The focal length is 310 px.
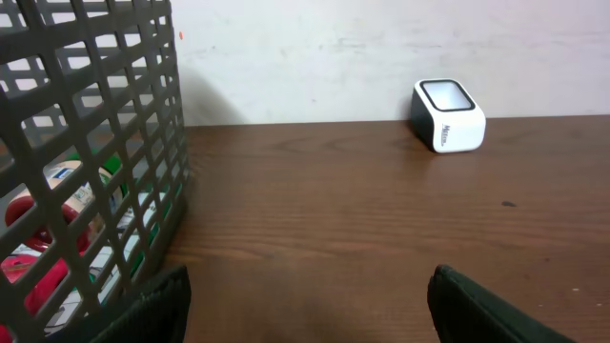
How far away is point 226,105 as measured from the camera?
591 millimetres

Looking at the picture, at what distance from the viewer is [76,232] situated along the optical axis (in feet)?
0.592

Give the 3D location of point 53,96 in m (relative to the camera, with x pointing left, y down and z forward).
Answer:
(0.129, -0.039, 0.156)

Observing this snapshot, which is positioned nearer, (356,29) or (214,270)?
(214,270)

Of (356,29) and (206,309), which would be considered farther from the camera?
(356,29)

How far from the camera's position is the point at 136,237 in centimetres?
27.7

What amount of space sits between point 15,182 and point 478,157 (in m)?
0.529

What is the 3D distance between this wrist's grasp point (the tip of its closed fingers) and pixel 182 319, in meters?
0.041

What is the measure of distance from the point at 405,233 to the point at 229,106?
0.409 m

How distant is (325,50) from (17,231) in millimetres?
497

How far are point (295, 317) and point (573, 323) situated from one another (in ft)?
0.743

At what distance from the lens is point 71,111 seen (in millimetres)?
168

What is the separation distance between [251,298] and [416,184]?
26.7 centimetres

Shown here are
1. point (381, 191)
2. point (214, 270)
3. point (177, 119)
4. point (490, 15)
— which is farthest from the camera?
point (490, 15)

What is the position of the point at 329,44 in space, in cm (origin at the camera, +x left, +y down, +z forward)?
(-3.8, -22.3, 53.7)

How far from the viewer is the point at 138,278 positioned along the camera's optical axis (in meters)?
0.265

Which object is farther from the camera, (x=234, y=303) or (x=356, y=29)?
(x=356, y=29)

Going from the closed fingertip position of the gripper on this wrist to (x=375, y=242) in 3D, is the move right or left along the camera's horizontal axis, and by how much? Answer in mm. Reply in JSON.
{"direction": "right", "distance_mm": 74}

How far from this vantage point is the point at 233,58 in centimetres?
54.6

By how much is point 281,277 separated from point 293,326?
51 millimetres

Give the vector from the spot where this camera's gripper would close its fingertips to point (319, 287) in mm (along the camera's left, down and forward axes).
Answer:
(-13, 73, 191)

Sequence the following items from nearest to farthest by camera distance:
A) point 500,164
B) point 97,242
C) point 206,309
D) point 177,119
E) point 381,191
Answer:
point 97,242 → point 206,309 → point 177,119 → point 381,191 → point 500,164

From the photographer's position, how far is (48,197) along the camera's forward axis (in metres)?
0.155

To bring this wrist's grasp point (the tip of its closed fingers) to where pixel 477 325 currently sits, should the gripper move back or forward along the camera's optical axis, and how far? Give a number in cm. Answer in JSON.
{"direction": "back", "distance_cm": 2.7}

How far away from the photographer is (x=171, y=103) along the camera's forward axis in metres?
0.326

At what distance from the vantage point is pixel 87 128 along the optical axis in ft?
0.599

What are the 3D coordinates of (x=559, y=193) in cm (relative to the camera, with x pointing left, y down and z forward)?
(-32.8, 2.8, 39.8)
